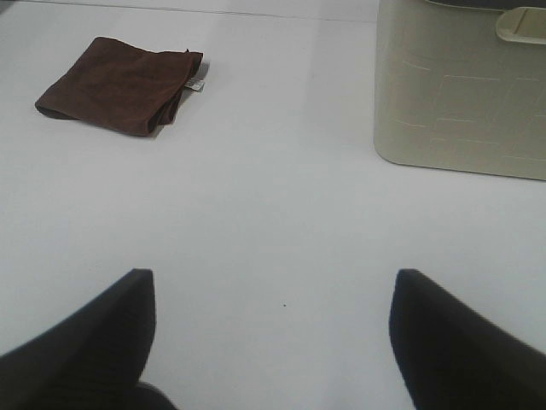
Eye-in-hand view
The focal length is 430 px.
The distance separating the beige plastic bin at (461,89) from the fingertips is 28.2 centimetres.
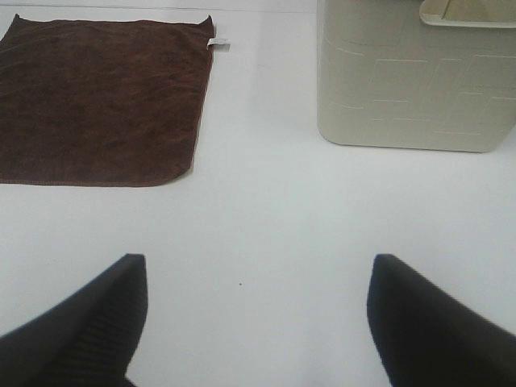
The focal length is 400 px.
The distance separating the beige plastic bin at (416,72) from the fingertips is 28.1 centimetres.
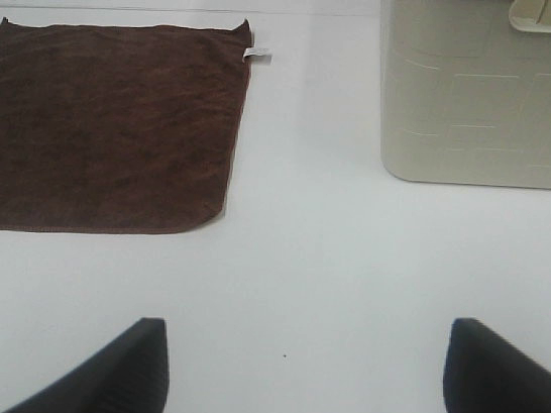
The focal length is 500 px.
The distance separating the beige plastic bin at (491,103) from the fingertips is 28.4 centimetres.
